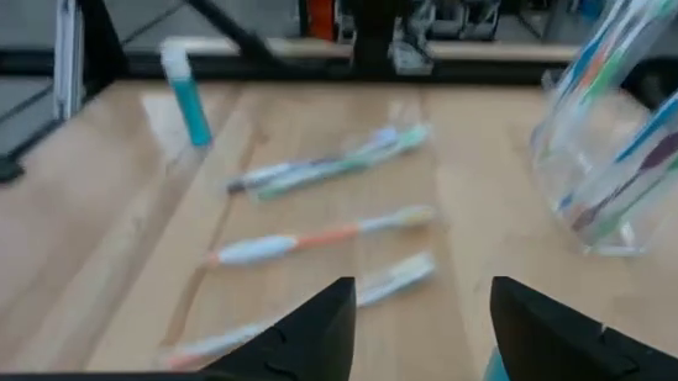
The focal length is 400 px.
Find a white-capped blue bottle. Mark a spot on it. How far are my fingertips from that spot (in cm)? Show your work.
Where the fingertips would meet: pixel (423, 291), depth ~ 10.9 cm
White-capped blue bottle: pixel (173, 53), depth ~ 38.3 cm
Ahead = object depth - fingertip depth = 38.3 - 10.9 = 27.4 cm
Right of the fingertips ~ -21.5 cm
Down from the fingertips ~ -18.4 cm
Total distance = sqrt(ahead**2 + right**2 + down**2) = sqrt(27.4**2 + (-21.5)**2 + (-18.4)**2) = 39.4 cm
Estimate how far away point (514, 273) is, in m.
0.304
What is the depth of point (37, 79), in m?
0.538
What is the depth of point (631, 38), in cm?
34.8
